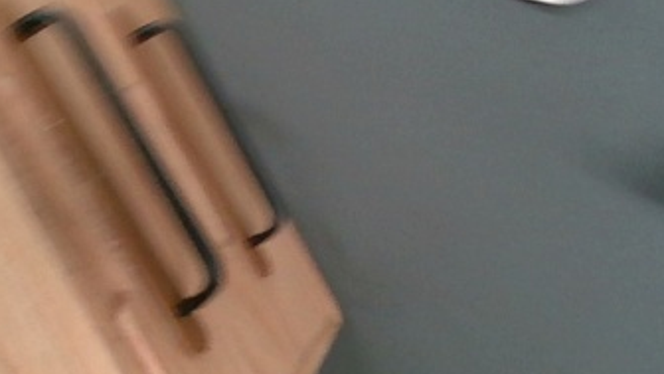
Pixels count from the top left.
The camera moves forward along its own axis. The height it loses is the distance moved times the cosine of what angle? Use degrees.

14 degrees

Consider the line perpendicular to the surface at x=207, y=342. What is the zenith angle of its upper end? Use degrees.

88 degrees

